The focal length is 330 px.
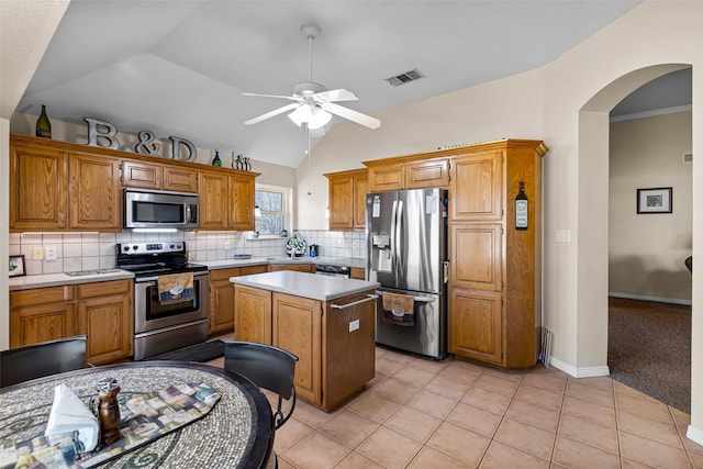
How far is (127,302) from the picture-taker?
3252 millimetres

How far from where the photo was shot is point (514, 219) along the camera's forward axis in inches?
119

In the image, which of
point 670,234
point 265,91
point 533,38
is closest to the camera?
point 533,38

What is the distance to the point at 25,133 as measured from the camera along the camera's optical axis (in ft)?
10.2

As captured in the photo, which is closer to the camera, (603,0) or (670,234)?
(603,0)

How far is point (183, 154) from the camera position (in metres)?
4.26

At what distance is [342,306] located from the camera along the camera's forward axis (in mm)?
2402

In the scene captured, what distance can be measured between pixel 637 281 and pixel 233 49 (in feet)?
22.6

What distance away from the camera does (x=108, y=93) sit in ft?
10.8

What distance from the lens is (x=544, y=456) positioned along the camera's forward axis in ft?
6.34

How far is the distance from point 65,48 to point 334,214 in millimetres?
3257

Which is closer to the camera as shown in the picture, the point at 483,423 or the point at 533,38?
the point at 483,423

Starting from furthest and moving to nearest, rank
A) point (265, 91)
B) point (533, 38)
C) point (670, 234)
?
1. point (670, 234)
2. point (265, 91)
3. point (533, 38)

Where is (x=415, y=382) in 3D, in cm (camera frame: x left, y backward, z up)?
(-56, -288, -130)

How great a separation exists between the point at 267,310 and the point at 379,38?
2.53 m

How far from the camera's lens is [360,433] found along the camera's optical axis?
2.17 metres

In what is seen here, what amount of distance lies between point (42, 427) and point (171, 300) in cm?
266

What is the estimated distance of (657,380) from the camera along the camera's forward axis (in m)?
2.85

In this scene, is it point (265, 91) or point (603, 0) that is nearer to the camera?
point (603, 0)

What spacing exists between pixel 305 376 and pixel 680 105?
658 cm

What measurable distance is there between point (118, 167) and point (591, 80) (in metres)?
4.58

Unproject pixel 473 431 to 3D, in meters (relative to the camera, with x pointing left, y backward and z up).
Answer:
(-0.81, -2.18, -1.30)

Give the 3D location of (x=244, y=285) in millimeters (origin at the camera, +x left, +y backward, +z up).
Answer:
(929, -2855, -439)
